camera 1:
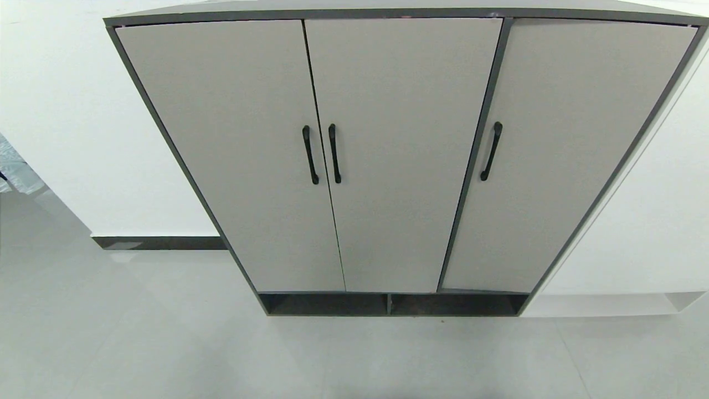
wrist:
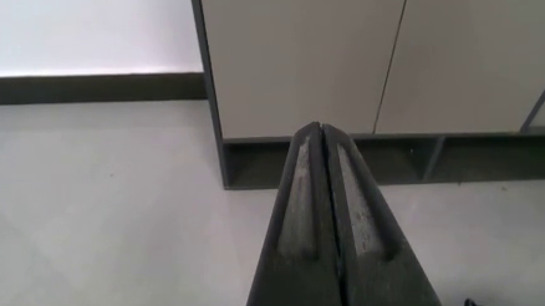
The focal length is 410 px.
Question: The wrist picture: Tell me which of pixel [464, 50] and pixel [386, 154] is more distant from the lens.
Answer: Pixel [386, 154]

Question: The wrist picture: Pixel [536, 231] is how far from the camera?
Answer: About 21.4 in

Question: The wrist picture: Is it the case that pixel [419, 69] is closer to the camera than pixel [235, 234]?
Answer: Yes

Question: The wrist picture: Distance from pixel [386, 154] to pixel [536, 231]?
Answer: About 9.1 in

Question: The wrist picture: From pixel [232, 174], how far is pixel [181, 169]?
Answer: About 3.4 in

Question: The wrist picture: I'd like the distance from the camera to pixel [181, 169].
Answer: About 24.4 in

